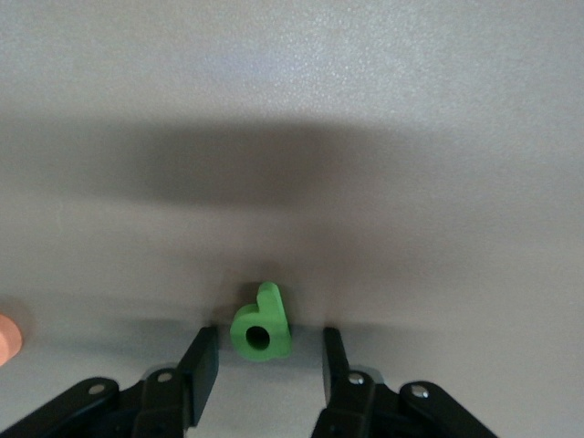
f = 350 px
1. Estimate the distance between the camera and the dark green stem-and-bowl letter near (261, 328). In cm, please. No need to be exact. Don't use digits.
fifteen centimetres
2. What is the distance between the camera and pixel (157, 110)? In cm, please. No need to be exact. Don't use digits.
thirteen centimetres
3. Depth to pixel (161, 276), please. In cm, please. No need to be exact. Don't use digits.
fifteen centimetres
